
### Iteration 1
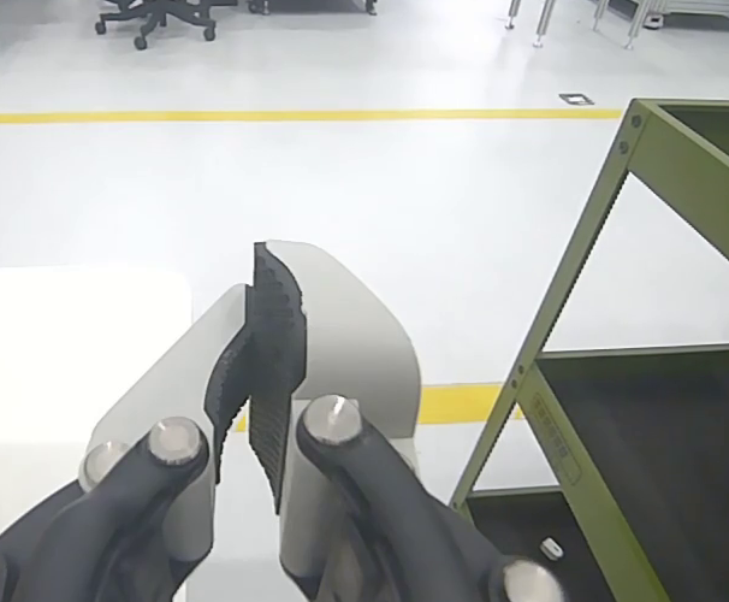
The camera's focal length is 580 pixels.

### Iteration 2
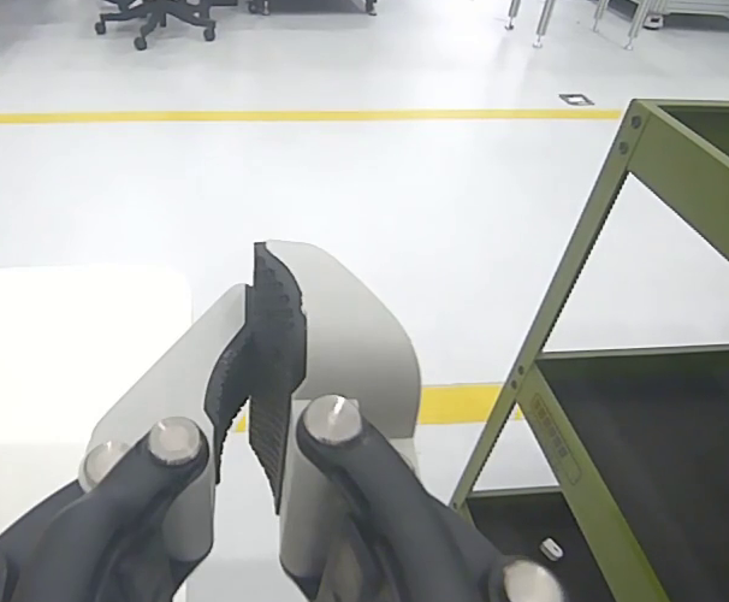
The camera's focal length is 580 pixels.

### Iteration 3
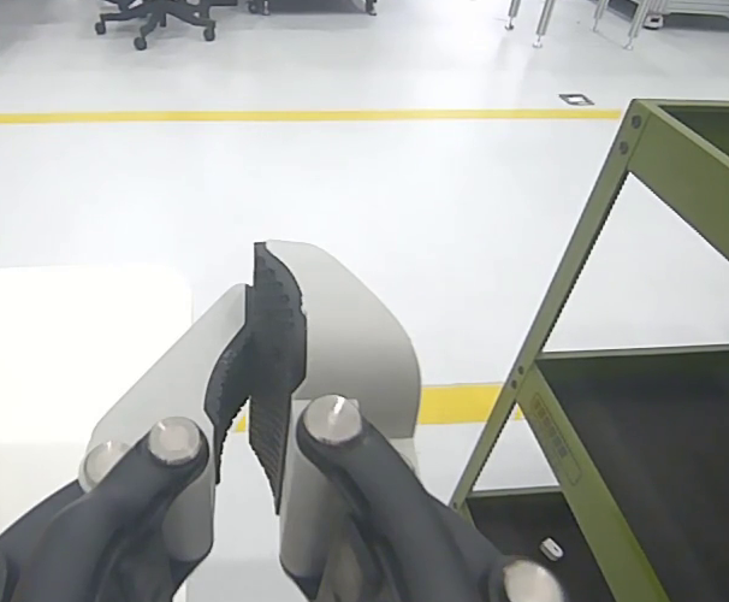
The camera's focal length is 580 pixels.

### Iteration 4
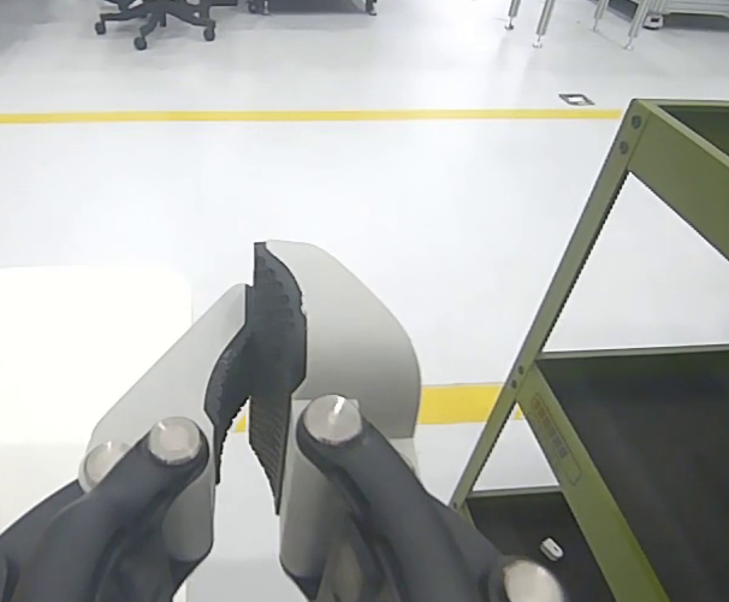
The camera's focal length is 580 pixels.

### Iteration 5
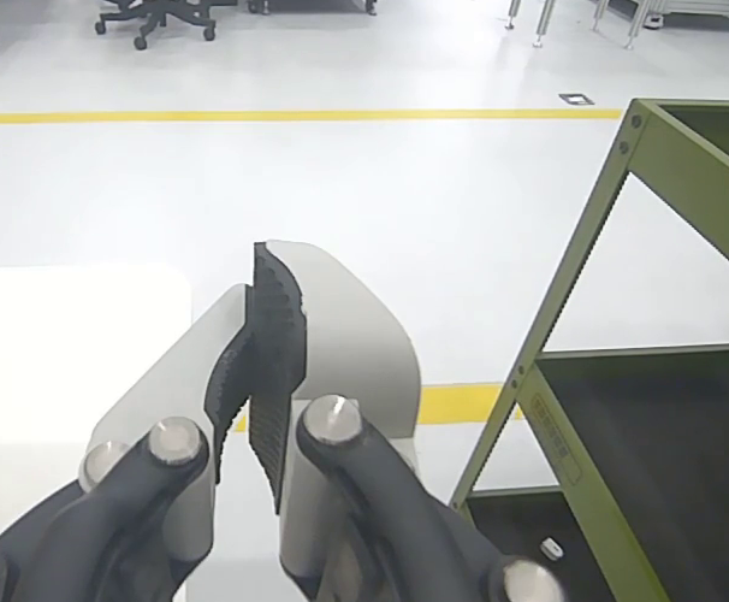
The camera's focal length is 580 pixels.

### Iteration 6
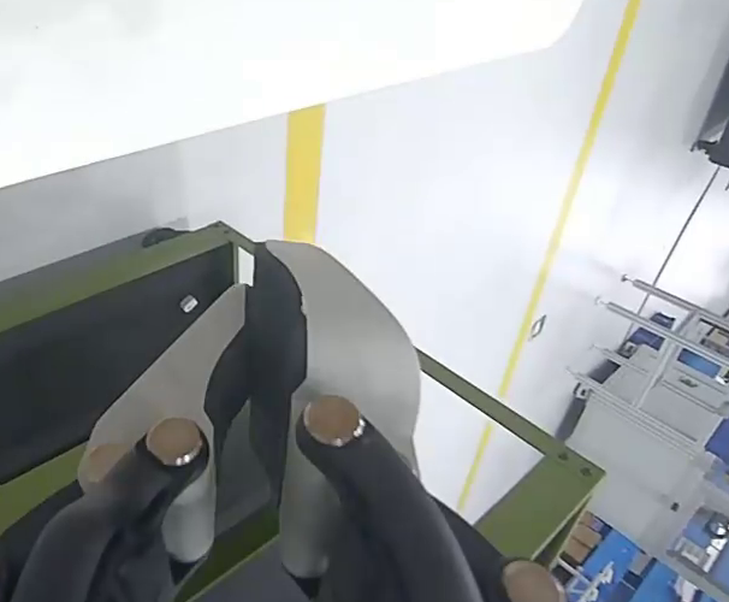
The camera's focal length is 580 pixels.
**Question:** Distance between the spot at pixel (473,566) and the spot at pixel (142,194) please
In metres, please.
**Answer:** A string stretched from the spot at pixel (473,566) to the spot at pixel (142,194) would measure 0.97 m.

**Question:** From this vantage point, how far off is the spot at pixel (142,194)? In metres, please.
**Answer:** The distance between the lens and the spot at pixel (142,194) is 0.94 m.

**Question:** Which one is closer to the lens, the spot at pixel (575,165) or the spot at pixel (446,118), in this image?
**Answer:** In the comparison between the spot at pixel (575,165) and the spot at pixel (446,118), the closer to the camera is the spot at pixel (446,118).

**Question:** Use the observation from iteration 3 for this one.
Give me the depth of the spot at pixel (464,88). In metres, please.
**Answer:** The distance from the camera to the spot at pixel (464,88) is 2.65 m.

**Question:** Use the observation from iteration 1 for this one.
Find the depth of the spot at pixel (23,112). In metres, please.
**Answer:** Seen from the camera, the spot at pixel (23,112) lies at a depth of 2.06 m.

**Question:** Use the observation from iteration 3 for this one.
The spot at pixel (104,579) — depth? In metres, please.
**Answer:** The image puts the spot at pixel (104,579) at a depth of 0.06 m.

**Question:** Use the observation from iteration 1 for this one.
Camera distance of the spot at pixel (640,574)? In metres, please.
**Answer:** Measured from the camera, the spot at pixel (640,574) is 0.56 m away.

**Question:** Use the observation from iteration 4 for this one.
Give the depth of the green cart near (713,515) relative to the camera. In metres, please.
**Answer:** The green cart near (713,515) lies at roughly 0.66 m from the camera.

